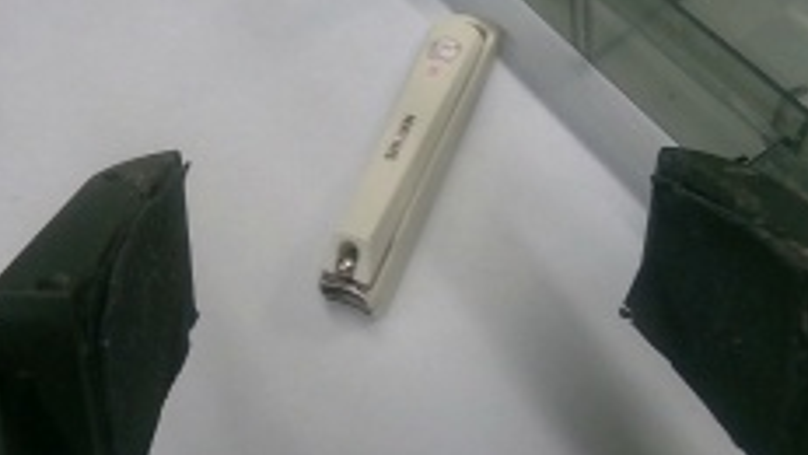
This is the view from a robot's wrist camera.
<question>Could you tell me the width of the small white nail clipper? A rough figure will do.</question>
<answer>15 millimetres.</answer>
